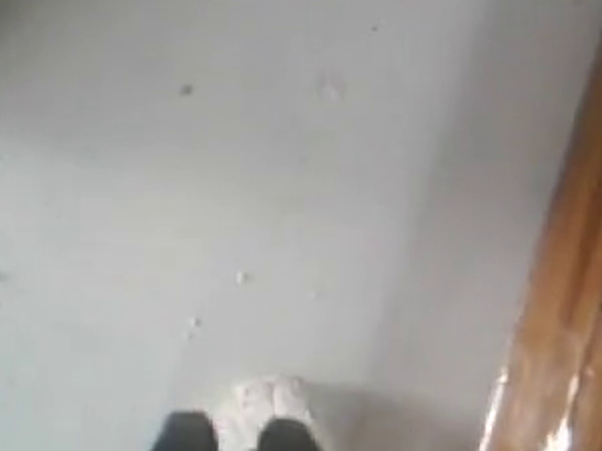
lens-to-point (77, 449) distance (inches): 6.4
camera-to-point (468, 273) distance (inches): 6.7
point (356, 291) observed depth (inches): 6.6
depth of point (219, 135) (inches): 6.7
